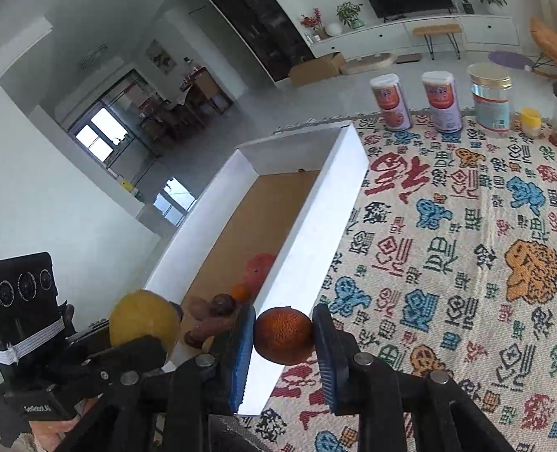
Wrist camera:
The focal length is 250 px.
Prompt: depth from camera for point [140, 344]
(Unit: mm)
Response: 118

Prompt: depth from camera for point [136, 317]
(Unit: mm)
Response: 126

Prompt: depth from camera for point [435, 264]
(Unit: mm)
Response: 287

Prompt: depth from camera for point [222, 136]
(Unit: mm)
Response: 3094

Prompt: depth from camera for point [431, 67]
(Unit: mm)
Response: 1629

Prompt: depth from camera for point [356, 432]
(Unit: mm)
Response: 207

